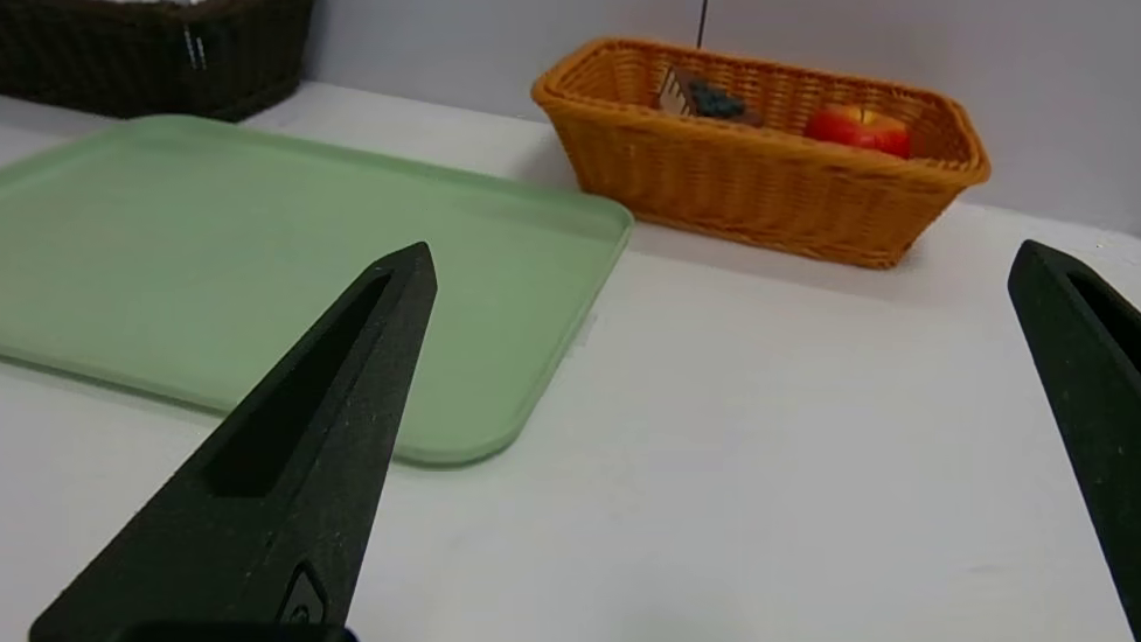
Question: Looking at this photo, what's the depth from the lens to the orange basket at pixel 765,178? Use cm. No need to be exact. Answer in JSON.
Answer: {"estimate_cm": 48}

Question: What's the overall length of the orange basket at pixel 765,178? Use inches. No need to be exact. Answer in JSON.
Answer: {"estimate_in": 10}

